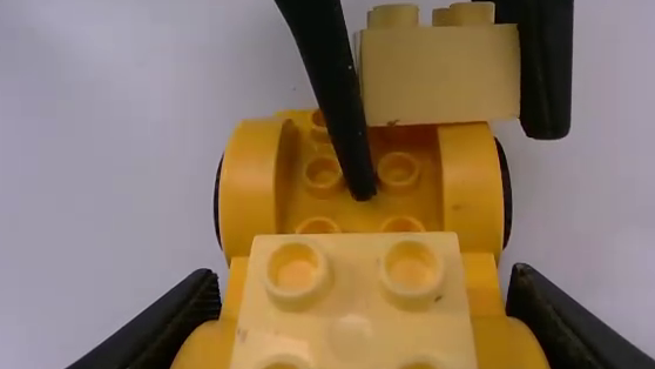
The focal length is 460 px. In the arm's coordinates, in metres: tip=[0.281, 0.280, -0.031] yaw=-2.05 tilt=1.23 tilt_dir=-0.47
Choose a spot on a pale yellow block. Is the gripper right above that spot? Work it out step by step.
Pale yellow block: pixel (439, 75)
Going straight down, the gripper lands at: (361, 293)
Gap right in the image ≈ 0.017 m
Gap up in the image ≈ 0.028 m
Image right, in the arm's axes = (cos(yaw), sin(yaw)) = (cos(-2.05), sin(-2.05)) = (-0.461, -0.887)
Image up, in the arm's axes = (-sin(yaw), cos(yaw)) = (0.887, -0.461)
Move = gap right × image right + gap up × image up = 0.017 × (-0.461, -0.887) + 0.028 × (0.887, -0.461) = (0.017, -0.028) m
Goal = tip + move = (0.281, 0.280) + (0.017, -0.028) = (0.298, 0.252) m
Distance to move = √(0.017² + (-0.028)²) = 0.033 m
Lined up (within 0.02 m)? 0.033 ≥ 0.02, so no
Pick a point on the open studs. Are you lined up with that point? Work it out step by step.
Open studs: pixel (397, 170)
Going straight down, the gripper lands at: (361, 293)
Gap right in the image ≈ 0.008 m
Gap up in the image ≈ 0.020 m
Image right, in the arm's axes = (cos(yaw), sin(yaw)) = (cos(-2.05), sin(-2.05)) = (-0.461, -0.887)
Image up, in the arm's axes = (-sin(yaw), cos(yaw)) = (0.887, -0.461)
Move = gap right × image right + gap up × image up = 0.008 × (-0.461, -0.887) + 0.020 × (0.887, -0.461) = (0.014, -0.016) m
Goal = tip + move = (0.281, 0.280) + (0.014, -0.016) = (0.295, 0.264) m
Distance to move = √(0.014² + (-0.016)²) = 0.021 m
Lined up (within 0.02 m)? 0.021 ≥ 0.02, so no
